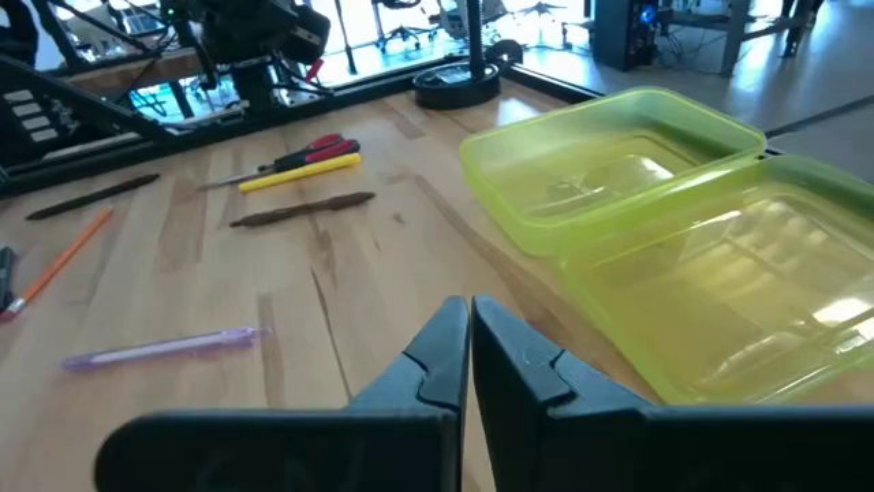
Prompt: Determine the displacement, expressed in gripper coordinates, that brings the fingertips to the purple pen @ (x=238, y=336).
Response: Left: 5.5 inches, down: 4.1 inches, forward: 6.1 inches.

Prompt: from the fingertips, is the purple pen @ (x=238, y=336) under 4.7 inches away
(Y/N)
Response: N.

